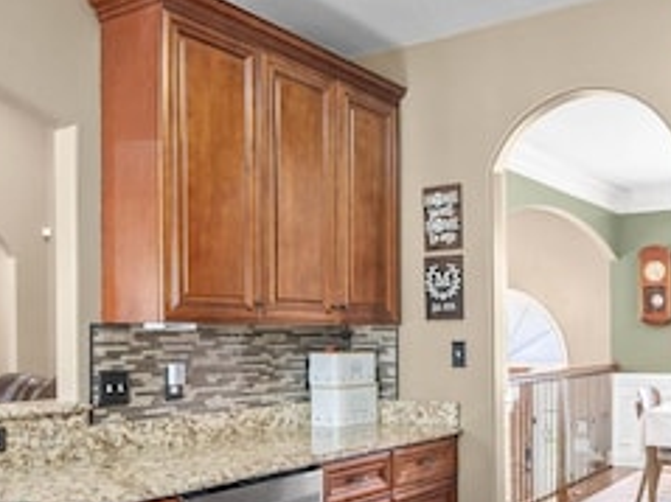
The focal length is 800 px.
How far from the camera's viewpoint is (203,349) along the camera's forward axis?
3218 millimetres

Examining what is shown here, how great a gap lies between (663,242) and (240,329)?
5.38m

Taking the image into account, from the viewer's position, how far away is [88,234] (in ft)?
9.36

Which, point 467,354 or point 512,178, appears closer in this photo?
point 467,354

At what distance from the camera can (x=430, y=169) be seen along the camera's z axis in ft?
12.1

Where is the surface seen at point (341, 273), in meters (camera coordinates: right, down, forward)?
(0.04, 0.10, 3.36)

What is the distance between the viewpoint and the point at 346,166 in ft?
11.3

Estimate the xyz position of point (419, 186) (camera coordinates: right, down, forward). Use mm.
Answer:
(406, -289, 3705)

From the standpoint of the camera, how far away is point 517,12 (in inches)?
135

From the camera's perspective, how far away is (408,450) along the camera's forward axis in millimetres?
3117

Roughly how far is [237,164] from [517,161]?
11.6 ft

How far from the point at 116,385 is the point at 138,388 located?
10cm

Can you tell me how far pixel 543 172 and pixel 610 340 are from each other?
7.04 feet

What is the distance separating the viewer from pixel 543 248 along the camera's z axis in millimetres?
7666

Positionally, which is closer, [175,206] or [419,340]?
[175,206]

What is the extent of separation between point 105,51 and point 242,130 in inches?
20.5

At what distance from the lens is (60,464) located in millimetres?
2648

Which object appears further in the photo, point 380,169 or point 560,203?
point 560,203

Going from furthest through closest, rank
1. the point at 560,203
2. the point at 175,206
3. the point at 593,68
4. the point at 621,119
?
the point at 560,203
the point at 621,119
the point at 593,68
the point at 175,206

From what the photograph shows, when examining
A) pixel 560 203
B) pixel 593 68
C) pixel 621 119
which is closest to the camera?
pixel 593 68

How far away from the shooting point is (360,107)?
11.7 feet

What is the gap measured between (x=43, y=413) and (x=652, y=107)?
249 cm

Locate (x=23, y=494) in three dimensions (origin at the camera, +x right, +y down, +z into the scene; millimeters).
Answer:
(-801, 646, 2152)
